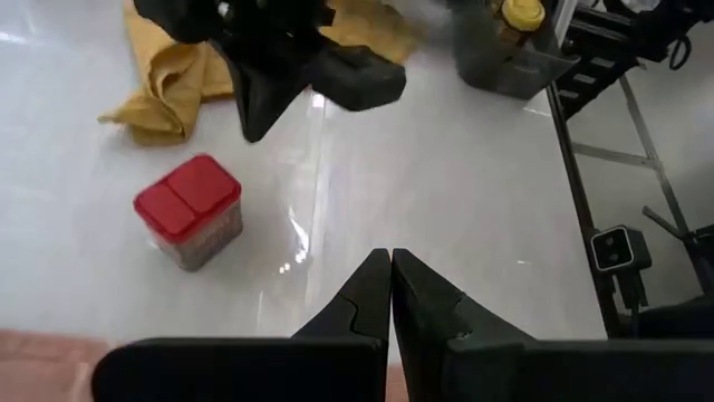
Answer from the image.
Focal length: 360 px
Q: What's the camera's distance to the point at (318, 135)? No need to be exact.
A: That's 406 mm.
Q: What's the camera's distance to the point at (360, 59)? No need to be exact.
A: That's 189 mm.
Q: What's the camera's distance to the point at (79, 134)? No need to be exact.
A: That's 338 mm.
